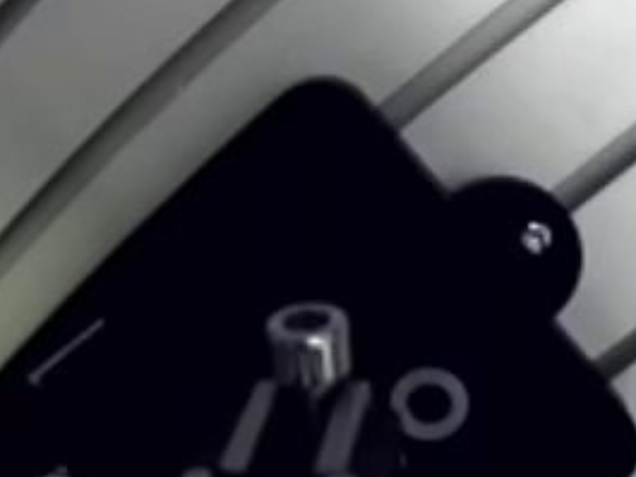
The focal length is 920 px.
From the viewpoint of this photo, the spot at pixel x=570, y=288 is 0.251 meters away.
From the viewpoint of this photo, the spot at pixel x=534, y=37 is 0.246 meters away.
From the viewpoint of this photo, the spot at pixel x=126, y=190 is 0.269 meters away.
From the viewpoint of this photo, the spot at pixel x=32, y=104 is 0.265 meters away.
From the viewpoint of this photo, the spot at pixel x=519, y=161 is 0.255 meters away.
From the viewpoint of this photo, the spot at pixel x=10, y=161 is 0.270 meters away.
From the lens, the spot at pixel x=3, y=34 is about 0.265 meters away.
